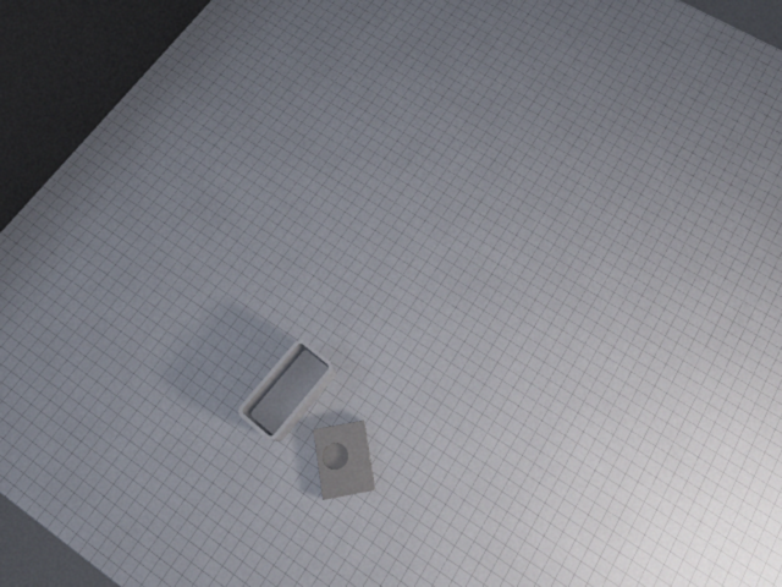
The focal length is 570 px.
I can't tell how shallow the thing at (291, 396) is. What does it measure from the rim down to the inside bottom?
roughly 1.6 inches
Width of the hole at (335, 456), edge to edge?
roughly 1.1 inches
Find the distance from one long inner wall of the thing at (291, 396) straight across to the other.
roughly 1.7 inches
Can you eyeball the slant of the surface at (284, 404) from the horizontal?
roughly 0 deg
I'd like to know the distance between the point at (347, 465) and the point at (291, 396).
roughly 4.0 inches
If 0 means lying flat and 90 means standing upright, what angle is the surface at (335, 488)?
roughly 0 deg
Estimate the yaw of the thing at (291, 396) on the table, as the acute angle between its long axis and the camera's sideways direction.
roughly 51 deg
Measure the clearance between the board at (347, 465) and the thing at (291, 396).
roughly 0.8 inches
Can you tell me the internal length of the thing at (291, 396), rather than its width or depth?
roughly 3.8 inches
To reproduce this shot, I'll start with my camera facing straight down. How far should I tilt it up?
roughly 16 deg
